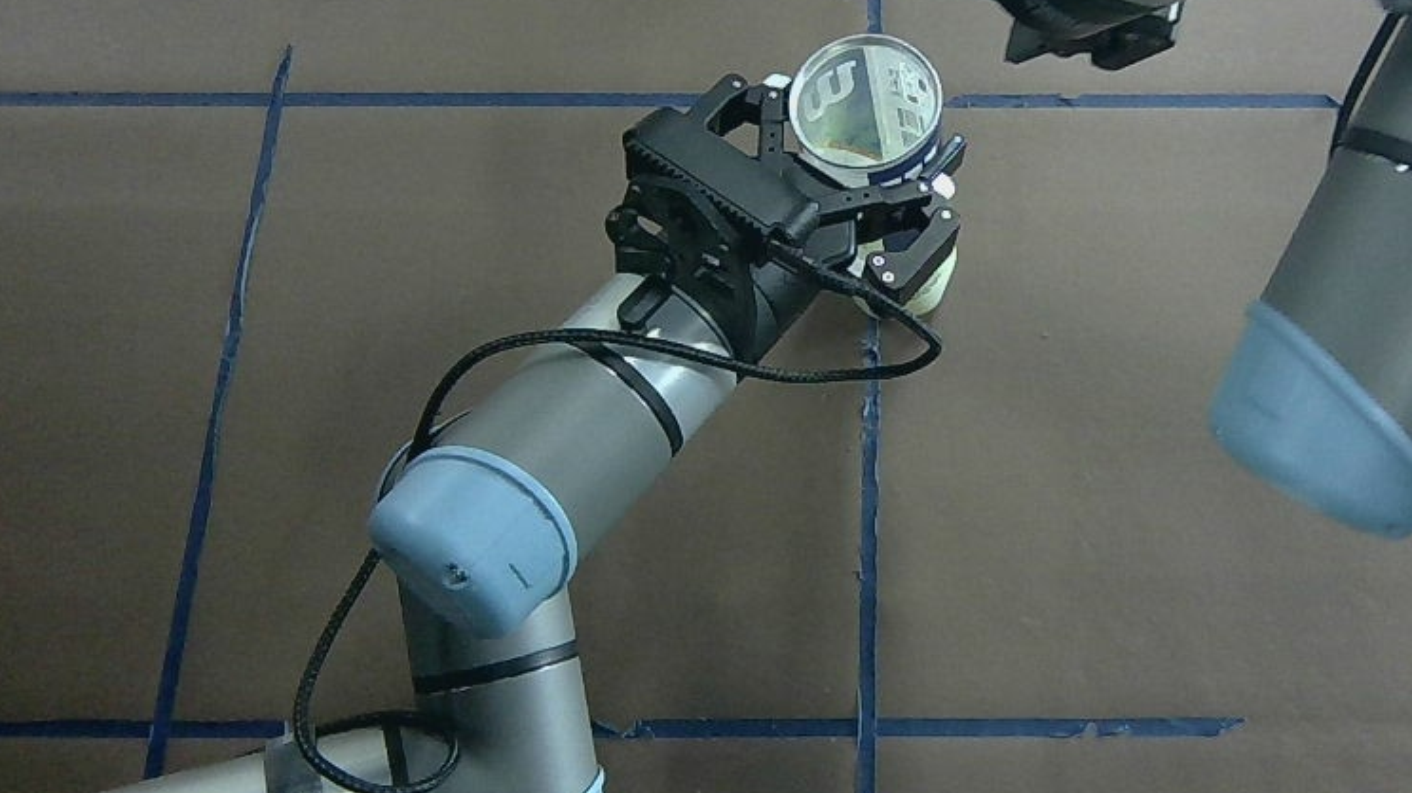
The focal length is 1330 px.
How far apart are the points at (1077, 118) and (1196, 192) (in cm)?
9.4
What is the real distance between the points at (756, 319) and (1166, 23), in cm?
21.6
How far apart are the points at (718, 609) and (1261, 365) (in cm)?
46.7
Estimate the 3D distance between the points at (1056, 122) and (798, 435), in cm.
27.2
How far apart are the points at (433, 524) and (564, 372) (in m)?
0.08
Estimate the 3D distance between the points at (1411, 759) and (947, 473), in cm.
30.8
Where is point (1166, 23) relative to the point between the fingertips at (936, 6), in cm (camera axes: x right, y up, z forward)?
9.2, -2.1, -7.4
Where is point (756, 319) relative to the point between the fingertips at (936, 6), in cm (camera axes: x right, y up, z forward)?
-8.0, -14.4, -2.9
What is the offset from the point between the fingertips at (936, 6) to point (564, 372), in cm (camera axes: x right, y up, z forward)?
-15.4, -16.4, -7.1
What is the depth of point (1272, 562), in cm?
79.2
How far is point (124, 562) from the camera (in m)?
0.79
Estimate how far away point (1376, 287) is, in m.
0.38
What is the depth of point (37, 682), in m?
0.76
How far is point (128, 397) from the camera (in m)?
0.82
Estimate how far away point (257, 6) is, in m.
0.92
